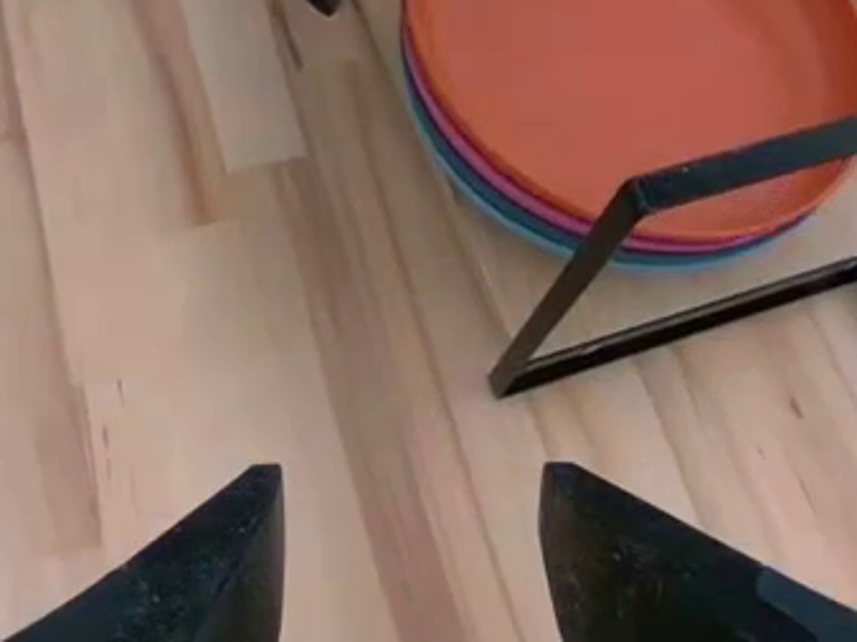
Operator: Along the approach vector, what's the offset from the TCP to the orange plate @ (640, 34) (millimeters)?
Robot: ~290 millimeters
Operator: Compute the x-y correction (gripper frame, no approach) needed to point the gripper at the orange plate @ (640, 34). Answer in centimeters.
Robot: right 11.6 centimeters, up 5.9 centimeters
